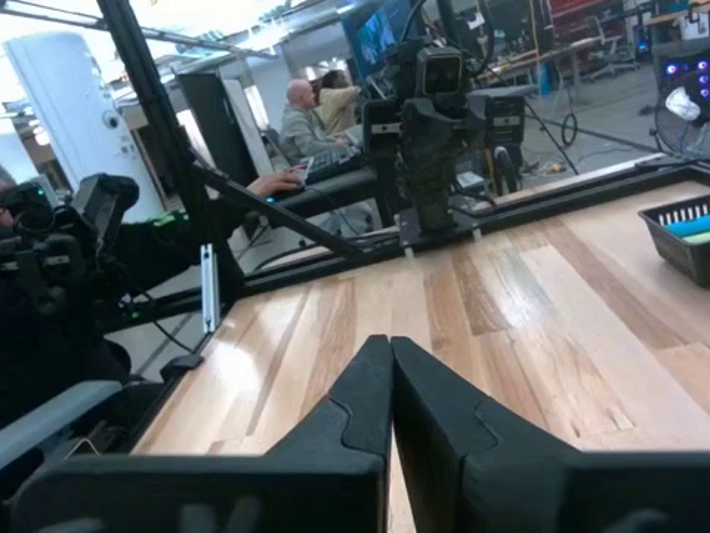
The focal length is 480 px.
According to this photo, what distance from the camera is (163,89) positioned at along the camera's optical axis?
0.713 metres

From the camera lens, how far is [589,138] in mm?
4019

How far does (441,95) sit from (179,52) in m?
4.340

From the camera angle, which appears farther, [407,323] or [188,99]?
[188,99]

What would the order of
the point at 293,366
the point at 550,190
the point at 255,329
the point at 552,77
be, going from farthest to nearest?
the point at 552,77 > the point at 550,190 > the point at 255,329 > the point at 293,366

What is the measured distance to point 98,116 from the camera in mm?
3759

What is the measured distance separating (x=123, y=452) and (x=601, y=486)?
54.2cm

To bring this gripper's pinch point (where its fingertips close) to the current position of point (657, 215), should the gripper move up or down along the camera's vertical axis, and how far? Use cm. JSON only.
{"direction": "up", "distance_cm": 7.2}

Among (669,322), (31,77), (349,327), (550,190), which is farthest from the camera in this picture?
(31,77)

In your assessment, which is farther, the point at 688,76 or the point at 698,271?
the point at 688,76

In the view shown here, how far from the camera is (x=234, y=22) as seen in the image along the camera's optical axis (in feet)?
13.951

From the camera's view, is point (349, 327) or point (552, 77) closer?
point (349, 327)

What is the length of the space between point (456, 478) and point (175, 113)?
2.528 ft

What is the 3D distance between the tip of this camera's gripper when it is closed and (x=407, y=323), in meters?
0.452

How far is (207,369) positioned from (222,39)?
4359mm

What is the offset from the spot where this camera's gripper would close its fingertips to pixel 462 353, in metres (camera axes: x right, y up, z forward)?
(0.096, -0.065, 0.359)

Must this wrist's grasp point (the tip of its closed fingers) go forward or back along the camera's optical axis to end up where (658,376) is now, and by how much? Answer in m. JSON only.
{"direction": "forward", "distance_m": 0.253}

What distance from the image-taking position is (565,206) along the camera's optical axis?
0.728 metres

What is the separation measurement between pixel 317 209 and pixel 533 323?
0.739 metres

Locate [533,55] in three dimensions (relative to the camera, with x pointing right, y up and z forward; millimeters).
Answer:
(1688, 1999, 4596)

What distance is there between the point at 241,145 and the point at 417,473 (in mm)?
4727

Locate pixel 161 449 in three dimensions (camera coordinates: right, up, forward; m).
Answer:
(-0.191, -0.181, 0.468)

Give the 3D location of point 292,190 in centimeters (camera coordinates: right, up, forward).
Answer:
(-15.7, 19.0, 120.0)

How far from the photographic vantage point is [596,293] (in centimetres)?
49.2

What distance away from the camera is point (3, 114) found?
11.953ft

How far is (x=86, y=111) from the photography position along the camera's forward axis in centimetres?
367.9

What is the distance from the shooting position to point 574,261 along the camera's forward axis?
571 mm
